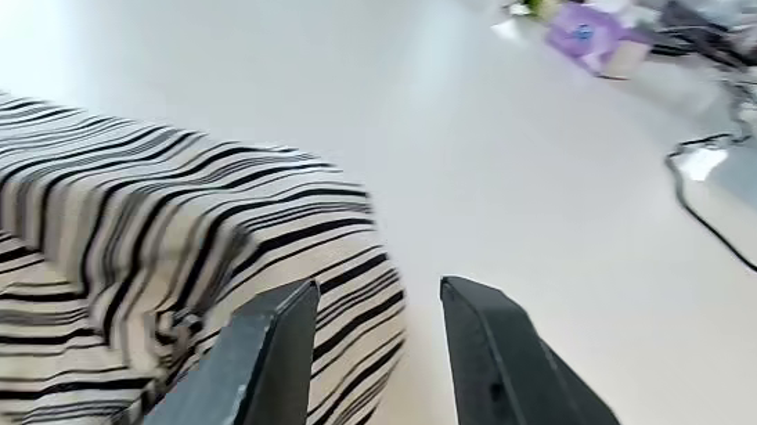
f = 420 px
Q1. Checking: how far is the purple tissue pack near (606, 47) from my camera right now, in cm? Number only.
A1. 63.4

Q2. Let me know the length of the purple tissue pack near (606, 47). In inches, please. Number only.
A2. 5.9

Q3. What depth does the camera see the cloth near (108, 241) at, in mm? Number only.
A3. 158

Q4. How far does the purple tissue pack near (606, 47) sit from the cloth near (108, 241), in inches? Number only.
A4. 28.3

